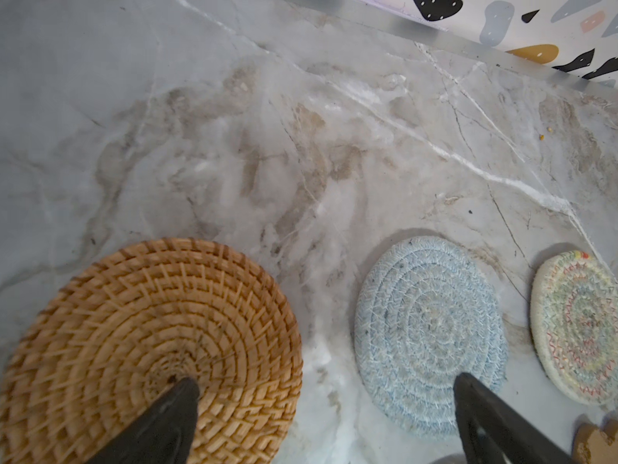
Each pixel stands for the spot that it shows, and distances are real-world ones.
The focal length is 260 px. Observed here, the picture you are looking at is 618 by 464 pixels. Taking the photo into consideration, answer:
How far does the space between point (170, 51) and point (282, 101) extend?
58 millimetres

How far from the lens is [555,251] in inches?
7.69

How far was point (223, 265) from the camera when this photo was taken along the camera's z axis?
120mm

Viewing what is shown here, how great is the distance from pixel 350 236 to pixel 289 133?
6.4 centimetres

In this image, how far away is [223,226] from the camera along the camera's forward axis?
5.10 inches

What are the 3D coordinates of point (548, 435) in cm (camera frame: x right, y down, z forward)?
(16.2, 12.8, 15.9)

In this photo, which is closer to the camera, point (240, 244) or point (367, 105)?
point (240, 244)

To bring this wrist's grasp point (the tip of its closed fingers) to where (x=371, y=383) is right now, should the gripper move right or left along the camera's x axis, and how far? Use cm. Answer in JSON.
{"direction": "right", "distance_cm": 2.8}

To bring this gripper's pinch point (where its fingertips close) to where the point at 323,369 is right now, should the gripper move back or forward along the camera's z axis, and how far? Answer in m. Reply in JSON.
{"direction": "forward", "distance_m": 0.038}

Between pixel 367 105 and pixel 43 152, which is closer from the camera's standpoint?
pixel 43 152

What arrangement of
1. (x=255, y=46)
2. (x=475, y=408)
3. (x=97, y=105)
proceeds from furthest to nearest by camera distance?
(x=255, y=46), (x=97, y=105), (x=475, y=408)

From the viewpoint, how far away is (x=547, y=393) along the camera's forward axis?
16.7cm

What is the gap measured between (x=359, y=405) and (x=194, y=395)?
0.269 ft

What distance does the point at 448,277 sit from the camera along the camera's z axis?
158 mm

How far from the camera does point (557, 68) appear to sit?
10.89 inches

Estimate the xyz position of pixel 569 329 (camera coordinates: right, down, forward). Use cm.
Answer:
(19.4, 6.7, 17.8)

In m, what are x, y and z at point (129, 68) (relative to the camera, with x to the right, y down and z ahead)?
(-0.084, -0.072, 0.132)

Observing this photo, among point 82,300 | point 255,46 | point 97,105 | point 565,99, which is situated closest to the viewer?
point 82,300

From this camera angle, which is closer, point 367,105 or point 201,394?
point 201,394

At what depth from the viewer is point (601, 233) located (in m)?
0.22

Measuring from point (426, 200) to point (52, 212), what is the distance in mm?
190

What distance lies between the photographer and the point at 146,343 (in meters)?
0.11

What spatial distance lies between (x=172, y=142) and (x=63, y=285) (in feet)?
0.23

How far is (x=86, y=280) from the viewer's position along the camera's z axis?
4.23 inches

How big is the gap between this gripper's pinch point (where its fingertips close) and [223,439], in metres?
0.05

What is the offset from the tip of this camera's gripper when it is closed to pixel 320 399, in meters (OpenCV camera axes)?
(0.001, 0.023, 0.034)
